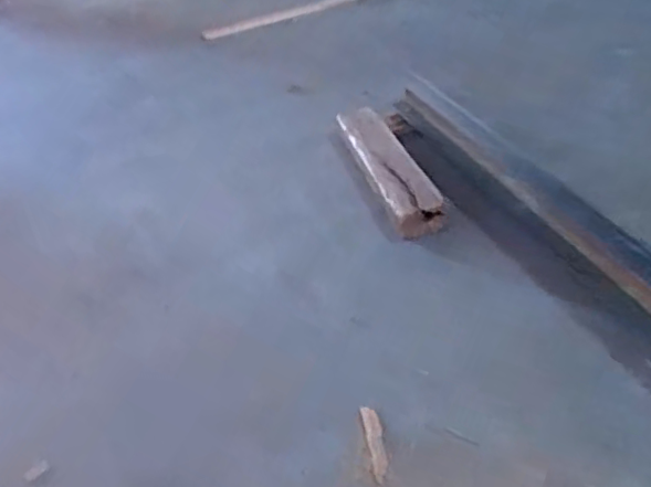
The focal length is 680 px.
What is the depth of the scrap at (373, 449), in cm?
76.4
